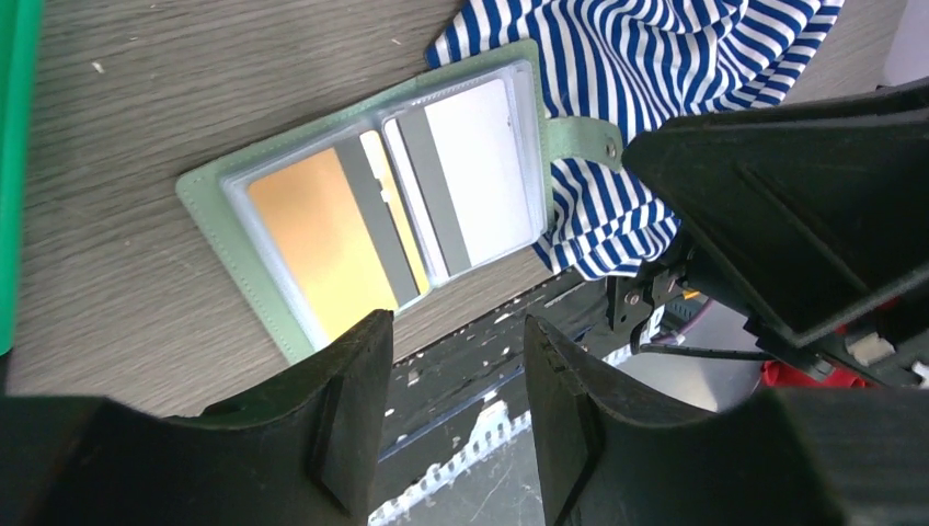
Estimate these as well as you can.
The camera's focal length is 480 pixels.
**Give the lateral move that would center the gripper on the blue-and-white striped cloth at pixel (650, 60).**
About 10.1 cm right, I think.

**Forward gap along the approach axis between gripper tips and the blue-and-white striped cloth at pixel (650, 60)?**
16.2 cm from the fingertips.

